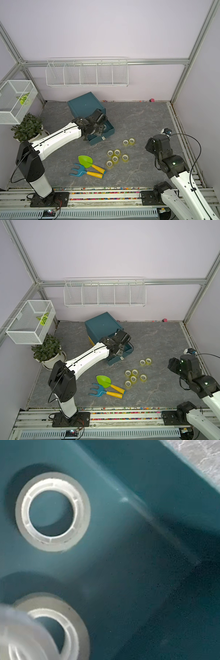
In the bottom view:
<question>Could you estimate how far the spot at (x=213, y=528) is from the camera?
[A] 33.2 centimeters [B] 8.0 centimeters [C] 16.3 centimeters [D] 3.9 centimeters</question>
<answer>C</answer>
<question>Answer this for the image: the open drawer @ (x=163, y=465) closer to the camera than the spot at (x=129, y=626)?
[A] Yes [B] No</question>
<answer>A</answer>
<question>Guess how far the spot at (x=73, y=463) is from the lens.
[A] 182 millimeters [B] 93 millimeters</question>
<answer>A</answer>
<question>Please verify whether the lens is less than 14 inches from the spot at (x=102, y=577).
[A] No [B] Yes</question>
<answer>B</answer>
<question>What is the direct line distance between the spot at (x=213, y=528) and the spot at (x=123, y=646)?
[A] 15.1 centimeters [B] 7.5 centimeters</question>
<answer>B</answer>
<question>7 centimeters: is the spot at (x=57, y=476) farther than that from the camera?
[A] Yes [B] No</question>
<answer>A</answer>
